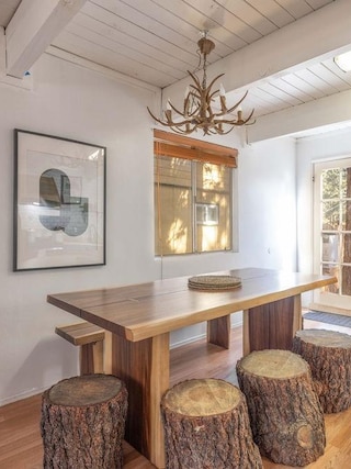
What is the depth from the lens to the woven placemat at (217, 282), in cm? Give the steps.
Opposite edges: (187, 284), (241, 282)
Real size across the line of sight ≈ 35.7 cm
Size in pixels = √((241 - 187)² + (284 - 282)²) = 54 px
Focal length ≈ 340 px
Distance from the camera = focal length × real size / size in pixels = 340 × 35.7 / 54 = 224.8 cm
